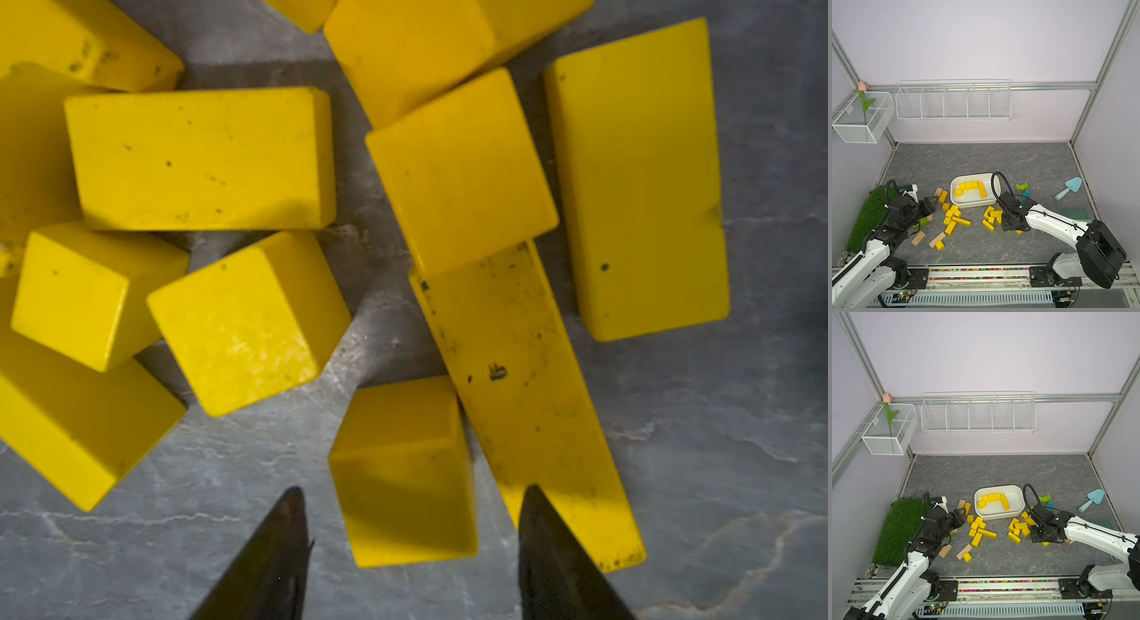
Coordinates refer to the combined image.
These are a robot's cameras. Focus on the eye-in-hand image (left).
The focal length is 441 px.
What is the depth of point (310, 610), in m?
0.15
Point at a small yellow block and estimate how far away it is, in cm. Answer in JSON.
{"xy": [403, 472], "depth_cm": 9.9}
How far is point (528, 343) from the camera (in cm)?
10.5
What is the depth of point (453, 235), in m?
0.09
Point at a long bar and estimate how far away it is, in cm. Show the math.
Pixel: (525, 387)
Edges: (475, 434), (588, 392)
Size in pixels = √((588 − 475)² + (434 − 392)²) = 121 px
True size ≈ 2.9 cm
Depth = focal length × true size / size in pixels = 441 × 2.9 / 121 = 10.6 cm
